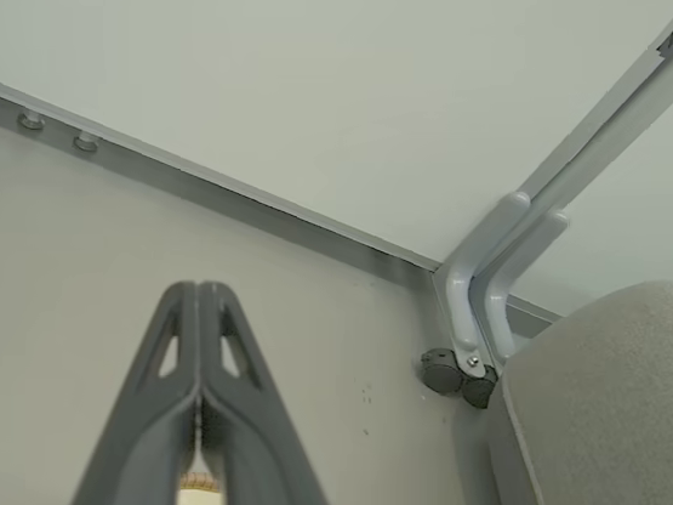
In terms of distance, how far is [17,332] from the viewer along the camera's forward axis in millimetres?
585

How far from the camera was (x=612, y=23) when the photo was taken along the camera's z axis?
0.786 metres

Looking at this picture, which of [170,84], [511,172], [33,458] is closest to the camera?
[33,458]

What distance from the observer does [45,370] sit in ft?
1.885

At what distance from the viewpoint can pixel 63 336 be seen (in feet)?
2.013

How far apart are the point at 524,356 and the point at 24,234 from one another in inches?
24.81

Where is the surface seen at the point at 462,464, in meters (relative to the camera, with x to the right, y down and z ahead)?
(0.158, 0.273, 0.820)

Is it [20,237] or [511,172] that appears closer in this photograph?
[20,237]

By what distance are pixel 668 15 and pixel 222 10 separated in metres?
0.511

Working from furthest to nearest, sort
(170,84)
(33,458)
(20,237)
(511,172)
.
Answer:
(511,172) > (170,84) > (20,237) > (33,458)

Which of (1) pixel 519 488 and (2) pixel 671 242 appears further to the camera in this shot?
(2) pixel 671 242

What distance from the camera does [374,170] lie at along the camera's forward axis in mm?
880

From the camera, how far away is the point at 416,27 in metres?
0.758

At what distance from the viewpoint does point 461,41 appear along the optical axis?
30.54 inches

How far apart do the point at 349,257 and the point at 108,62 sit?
0.495 meters

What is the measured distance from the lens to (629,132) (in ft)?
2.892

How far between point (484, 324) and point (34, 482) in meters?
0.689

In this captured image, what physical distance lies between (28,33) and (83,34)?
0.235 feet

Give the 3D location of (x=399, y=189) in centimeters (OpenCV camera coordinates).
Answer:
(8.6, -9.0, 90.6)

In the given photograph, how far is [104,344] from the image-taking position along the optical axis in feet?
2.095

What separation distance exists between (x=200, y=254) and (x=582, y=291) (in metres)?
0.613

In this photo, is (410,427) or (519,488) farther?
(410,427)

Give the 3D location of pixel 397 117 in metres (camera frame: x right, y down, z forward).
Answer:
(0.076, -0.178, 0.831)
